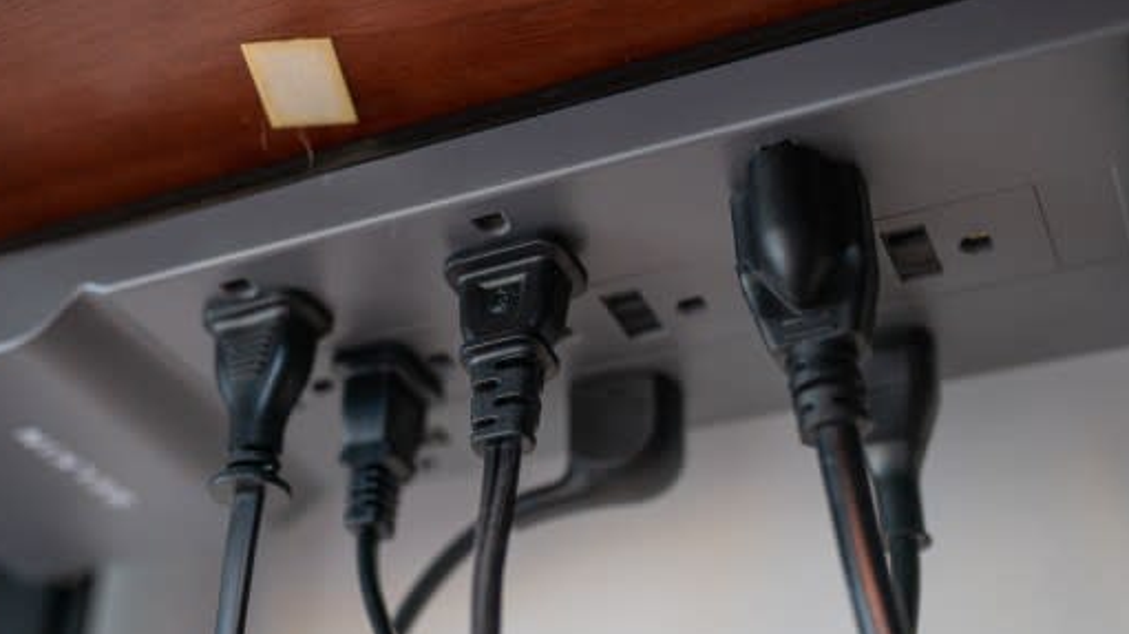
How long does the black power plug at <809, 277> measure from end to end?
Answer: 4.9cm
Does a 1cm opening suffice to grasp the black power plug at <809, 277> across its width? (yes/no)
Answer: no
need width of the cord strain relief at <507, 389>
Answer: 1.3cm
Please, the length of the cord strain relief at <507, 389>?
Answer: 2.2cm
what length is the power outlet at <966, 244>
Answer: 3.2cm
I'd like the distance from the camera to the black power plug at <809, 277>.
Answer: 40.0cm
